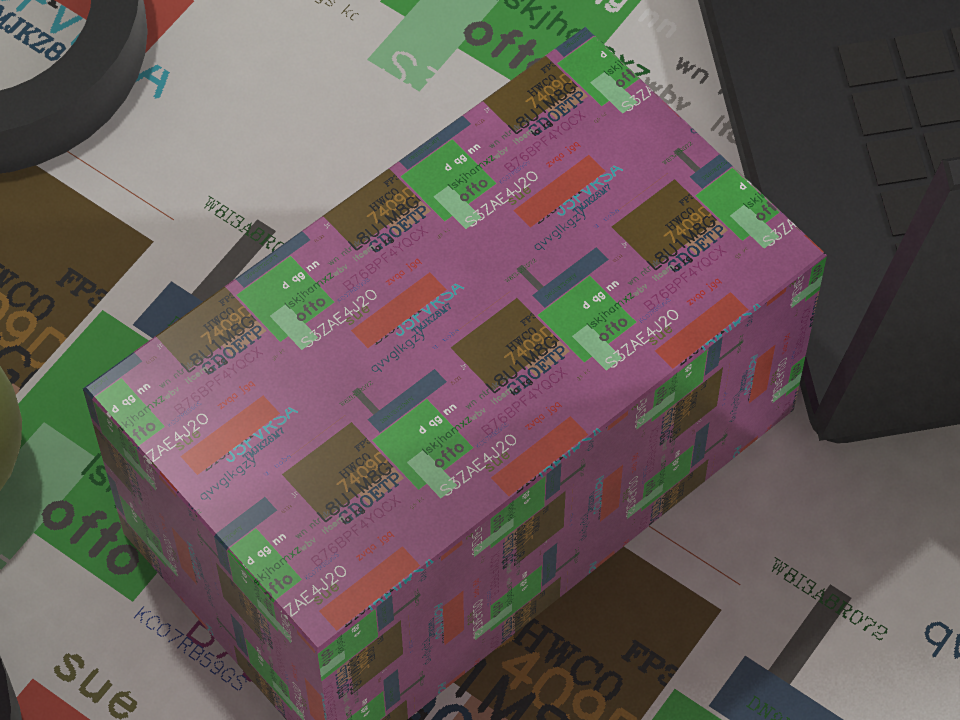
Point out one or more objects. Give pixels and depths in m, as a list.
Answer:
- box (459,389): 0.750 m

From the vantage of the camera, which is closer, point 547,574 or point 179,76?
point 547,574

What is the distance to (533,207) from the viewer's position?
77.7 centimetres

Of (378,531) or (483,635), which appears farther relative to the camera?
(483,635)

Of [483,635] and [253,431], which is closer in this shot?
[253,431]

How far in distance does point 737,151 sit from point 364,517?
0.231m

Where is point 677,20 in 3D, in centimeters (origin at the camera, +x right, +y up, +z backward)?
(6.6, 11.3, -92.5)

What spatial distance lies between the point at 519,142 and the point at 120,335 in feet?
0.519

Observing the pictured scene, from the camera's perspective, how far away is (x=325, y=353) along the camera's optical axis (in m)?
0.756

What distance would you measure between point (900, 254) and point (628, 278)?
3.66 inches

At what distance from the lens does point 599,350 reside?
29.76 inches

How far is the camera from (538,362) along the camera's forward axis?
0.754 metres

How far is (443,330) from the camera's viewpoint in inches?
29.88

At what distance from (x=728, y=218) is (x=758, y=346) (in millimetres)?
39

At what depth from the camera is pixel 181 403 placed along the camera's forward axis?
74.9 centimetres

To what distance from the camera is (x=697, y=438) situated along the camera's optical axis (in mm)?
808

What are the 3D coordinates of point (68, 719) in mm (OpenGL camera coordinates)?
(-120, -105, -809)

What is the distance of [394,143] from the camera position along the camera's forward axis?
90.2cm
